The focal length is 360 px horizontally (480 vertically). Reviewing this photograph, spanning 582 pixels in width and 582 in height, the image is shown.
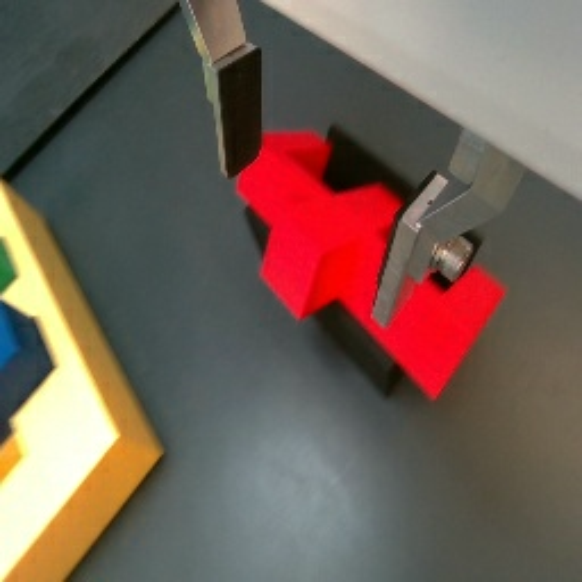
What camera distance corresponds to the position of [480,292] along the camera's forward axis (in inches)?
7.51

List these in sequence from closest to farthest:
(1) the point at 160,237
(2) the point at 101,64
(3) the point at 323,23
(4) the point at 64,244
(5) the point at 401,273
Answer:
(3) the point at 323,23
(5) the point at 401,273
(1) the point at 160,237
(4) the point at 64,244
(2) the point at 101,64

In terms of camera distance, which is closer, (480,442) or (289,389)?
(480,442)

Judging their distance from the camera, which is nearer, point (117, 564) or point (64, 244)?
point (117, 564)

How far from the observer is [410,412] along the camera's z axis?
220 mm

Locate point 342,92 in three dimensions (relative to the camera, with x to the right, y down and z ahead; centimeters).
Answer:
(5.3, -13.7, 32.1)

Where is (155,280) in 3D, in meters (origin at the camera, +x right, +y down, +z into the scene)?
(-0.106, -0.008, 0.295)

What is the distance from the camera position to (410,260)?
0.112 m

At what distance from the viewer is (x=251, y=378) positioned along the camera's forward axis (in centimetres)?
24.9

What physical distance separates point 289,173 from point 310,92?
14.9 cm

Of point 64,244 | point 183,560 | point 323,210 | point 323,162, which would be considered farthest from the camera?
point 64,244

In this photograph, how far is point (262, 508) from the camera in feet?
0.720

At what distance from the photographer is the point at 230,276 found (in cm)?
28.1

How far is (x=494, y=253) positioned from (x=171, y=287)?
0.241 meters

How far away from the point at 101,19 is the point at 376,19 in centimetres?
42.9

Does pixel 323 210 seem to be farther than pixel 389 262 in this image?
Yes

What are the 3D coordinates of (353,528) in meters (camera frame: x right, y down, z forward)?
(0.040, 0.103, 0.206)

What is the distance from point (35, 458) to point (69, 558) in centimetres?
5.5

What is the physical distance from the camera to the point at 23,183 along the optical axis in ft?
1.227

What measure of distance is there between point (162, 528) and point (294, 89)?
0.293 m

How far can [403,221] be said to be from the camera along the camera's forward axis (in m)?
0.105

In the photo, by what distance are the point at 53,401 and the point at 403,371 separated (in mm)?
217

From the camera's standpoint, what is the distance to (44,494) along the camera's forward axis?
0.194 meters
